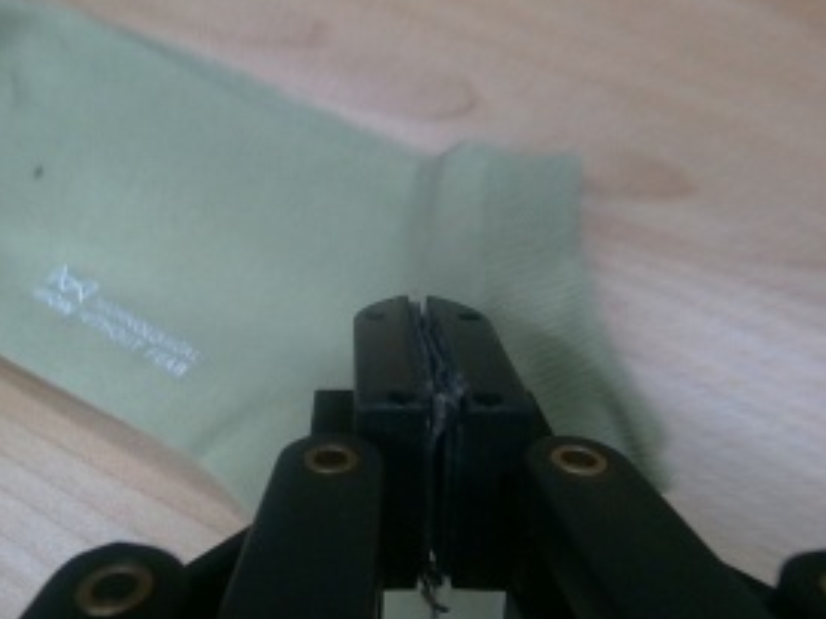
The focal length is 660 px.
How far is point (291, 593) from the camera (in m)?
0.055
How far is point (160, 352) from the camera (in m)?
0.132
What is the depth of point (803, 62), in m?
0.149
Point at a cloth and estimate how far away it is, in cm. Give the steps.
Pixel: (141, 221)
Edges: (181, 451), (284, 99)
Apparent size = √((284 − 181)² + (451 − 99)²) = 367 px
Real size ≈ 8.5 cm
Depth = focal length × real size ÷ apparent size = 660 × 8.5 ÷ 367 = 15.3 cm
